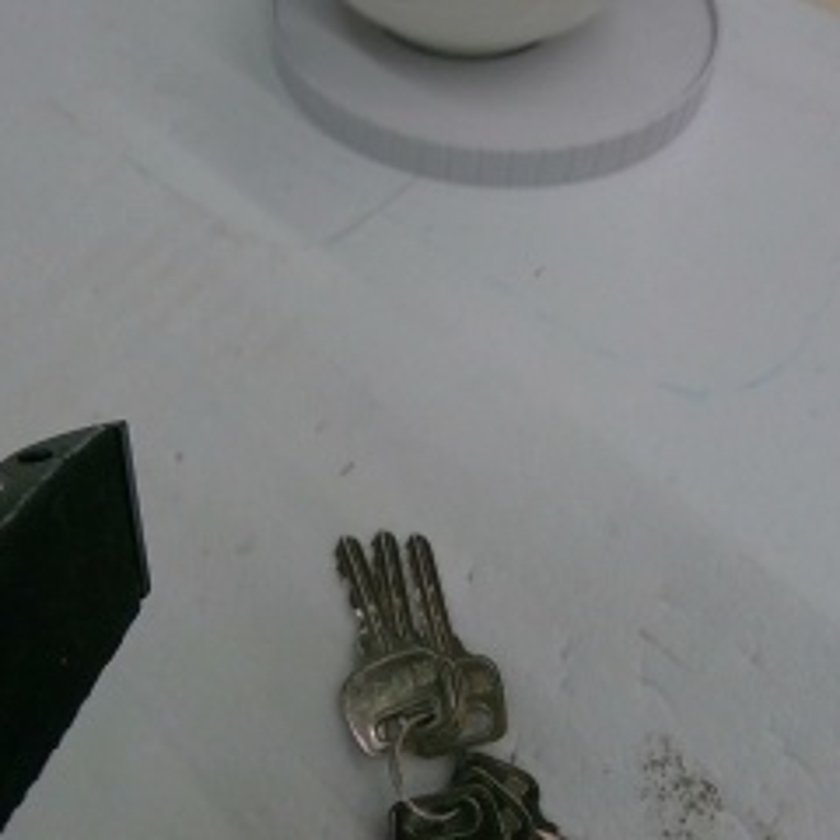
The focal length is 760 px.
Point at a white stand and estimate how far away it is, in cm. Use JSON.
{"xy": [551, 113], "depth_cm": 25.2}
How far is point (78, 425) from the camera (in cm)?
20.5
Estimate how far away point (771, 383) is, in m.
0.220
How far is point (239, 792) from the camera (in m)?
0.162
